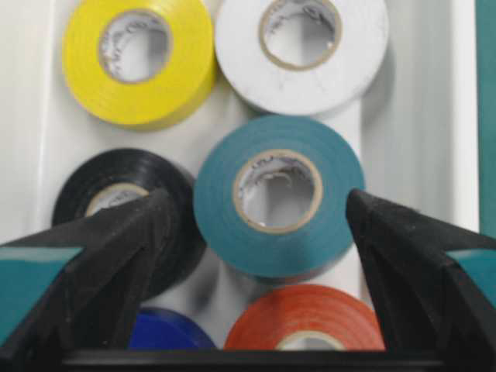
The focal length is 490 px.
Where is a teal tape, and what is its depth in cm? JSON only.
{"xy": [279, 249], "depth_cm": 20.7}
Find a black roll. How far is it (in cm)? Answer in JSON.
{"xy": [101, 174], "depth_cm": 22.1}
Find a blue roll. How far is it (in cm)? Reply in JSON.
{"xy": [167, 334], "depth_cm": 21.2}
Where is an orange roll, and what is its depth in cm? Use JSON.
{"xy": [310, 318], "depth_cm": 20.2}
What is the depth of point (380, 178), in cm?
22.2
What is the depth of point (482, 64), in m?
0.22
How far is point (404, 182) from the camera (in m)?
0.21
